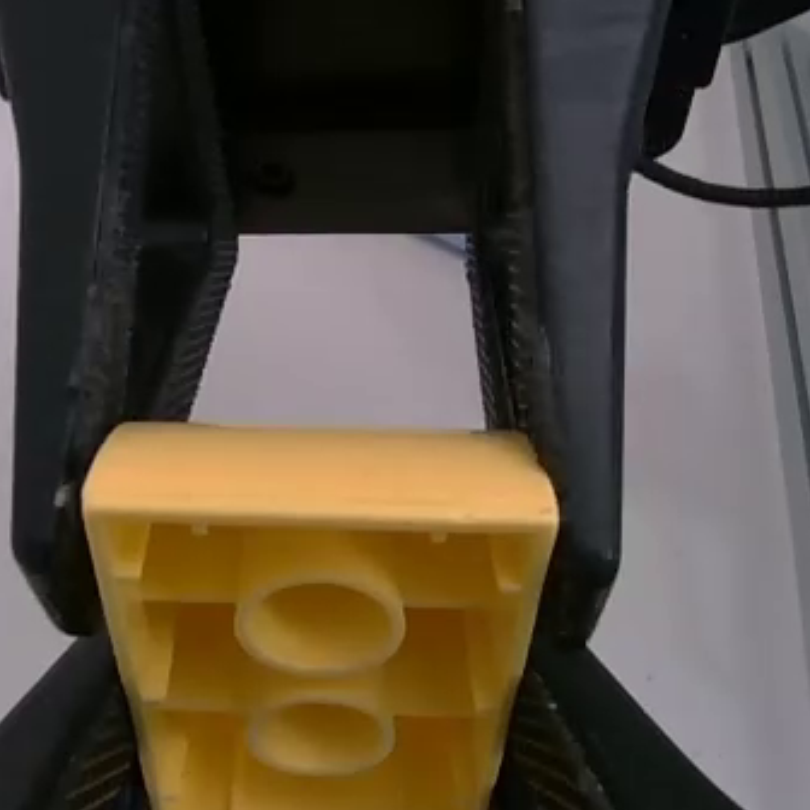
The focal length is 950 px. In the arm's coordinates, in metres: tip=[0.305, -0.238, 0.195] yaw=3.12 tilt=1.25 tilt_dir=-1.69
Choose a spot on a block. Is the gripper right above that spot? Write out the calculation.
Block: pixel (321, 637)
Where the gripper would land: (322, 640)
Gap right in the image: about -0.005 m
Gap up in the image: about -0.008 m
Image right, in the arm's axes = (cos(yaw), sin(yaw)) = (cos(3.12), sin(3.12)) = (-1.000, 0.022)
Image up, in the arm's axes = (-sin(yaw), cos(yaw)) = (-0.022, -1.000)
Move = gap right * image right + gap up * image up = -0.005 * (-1.000, 0.022) + (-0.008) * (-0.022, -1.000) = (0.005, 0.008) m
Target = tip + move = (0.305, -0.238) + (0.005, 0.008) = (0.310, -0.230) m
Length of the move = sqrt(0.005^2 + 0.008^2) = 0.009 m
Lined up (within 0.02 m)? 0.009 < 0.02, so yes
